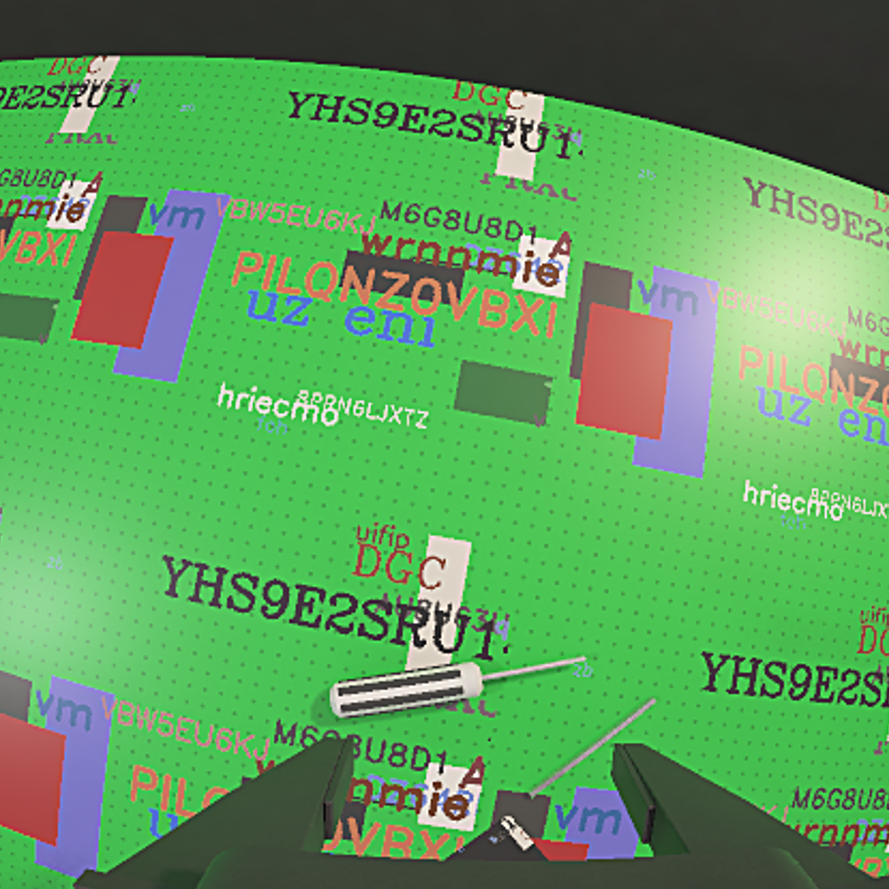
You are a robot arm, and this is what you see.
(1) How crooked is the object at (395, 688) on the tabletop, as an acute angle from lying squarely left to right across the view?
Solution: roughly 9°
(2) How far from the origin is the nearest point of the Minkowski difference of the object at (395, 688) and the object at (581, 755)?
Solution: roughly 1.6 inches
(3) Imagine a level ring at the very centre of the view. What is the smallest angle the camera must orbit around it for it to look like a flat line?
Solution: roughly 79°
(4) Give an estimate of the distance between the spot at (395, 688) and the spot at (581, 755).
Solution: roughly 4.2 inches
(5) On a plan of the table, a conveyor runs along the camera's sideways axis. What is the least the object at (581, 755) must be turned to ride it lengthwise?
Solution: roughly 36°
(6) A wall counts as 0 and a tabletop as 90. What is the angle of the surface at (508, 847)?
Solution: roughly 90°
